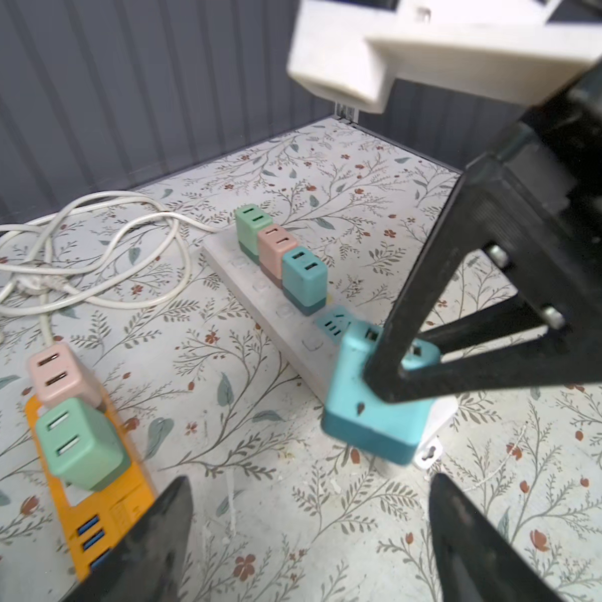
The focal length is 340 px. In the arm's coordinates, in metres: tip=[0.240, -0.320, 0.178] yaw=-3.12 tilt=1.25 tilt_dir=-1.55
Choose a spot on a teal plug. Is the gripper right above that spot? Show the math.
Teal plug: at (381, 427)
Spot straight below the gripper: (306, 589)
Error right in the picture ~ 0.031 m
Error up in the picture ~ 0.032 m
Picture right, in the arm's axes = (cos(yaw), sin(yaw)) = (cos(-3.12), sin(-3.12)) = (-1.000, -0.022)
Picture up, in the arm's axes = (-sin(yaw), cos(yaw)) = (0.022, -1.000)
Move = error right * picture right + error up * picture up = 0.031 * (-1.000, -0.022) + 0.032 * (0.022, -1.000) = (-0.030, -0.033) m
New position = tip + move = (0.240, -0.320) + (-0.030, -0.033) = (0.210, -0.353) m
Distance to move = sqrt((-0.030)**2 + (-0.033)**2) = 0.045 m
Lined up (within 0.02 m)? 0.045 >= 0.02, so no
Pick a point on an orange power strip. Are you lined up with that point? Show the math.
Orange power strip: at (110, 510)
Spot straight below the gripper: (306, 589)
Error right in the picture ~ -0.122 m
Error up in the picture ~ 0.035 m
Picture right, in the arm's axes = (cos(yaw), sin(yaw)) = (cos(-3.12), sin(-3.12)) = (-1.000, -0.022)
Picture up, in the arm's axes = (-sin(yaw), cos(yaw)) = (0.022, -1.000)
Move = error right * picture right + error up * picture up = -0.122 * (-1.000, -0.022) + 0.035 * (0.022, -1.000) = (0.123, -0.032) m
New position = tip + move = (0.240, -0.320) + (0.123, -0.032) = (0.363, -0.352) m
Distance to move = sqrt(0.123**2 + (-0.032)**2) = 0.127 m
Lined up (within 0.02 m)? 0.127 >= 0.02, so no
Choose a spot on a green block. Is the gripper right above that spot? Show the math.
Green block: at (86, 458)
Spot straight below the gripper: (306, 589)
Error right in the picture ~ -0.124 m
Error up in the picture ~ 0.048 m
Picture right, in the arm's axes = (cos(yaw), sin(yaw)) = (cos(-3.12), sin(-3.12)) = (-1.000, -0.022)
Picture up, in the arm's axes = (-sin(yaw), cos(yaw)) = (0.022, -1.000)
Move = error right * picture right + error up * picture up = -0.124 * (-1.000, -0.022) + 0.048 * (0.022, -1.000) = (0.125, -0.045) m
New position = tip + move = (0.240, -0.320) + (0.125, -0.045) = (0.365, -0.365) m
Distance to move = sqrt(0.125**2 + (-0.045)**2) = 0.133 m
Lined up (within 0.02 m)? 0.133 >= 0.02, so no
